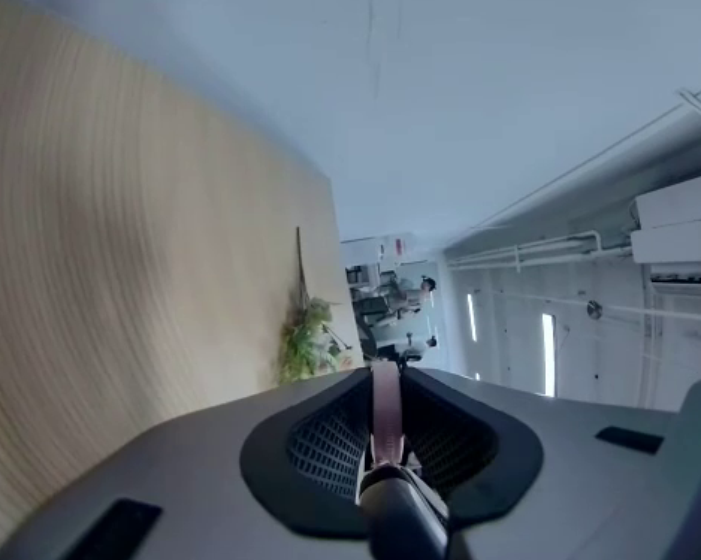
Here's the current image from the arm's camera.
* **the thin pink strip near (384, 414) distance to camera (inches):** 3.9
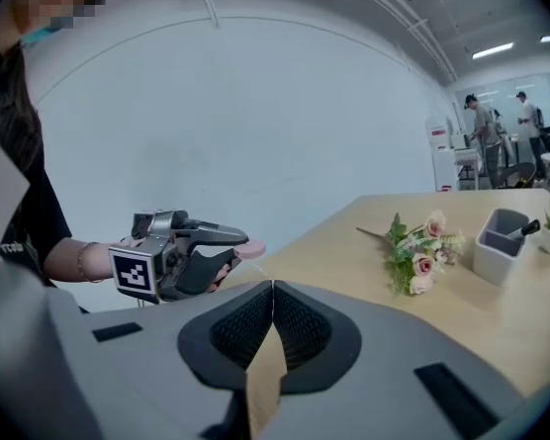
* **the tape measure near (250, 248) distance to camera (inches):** 8.7
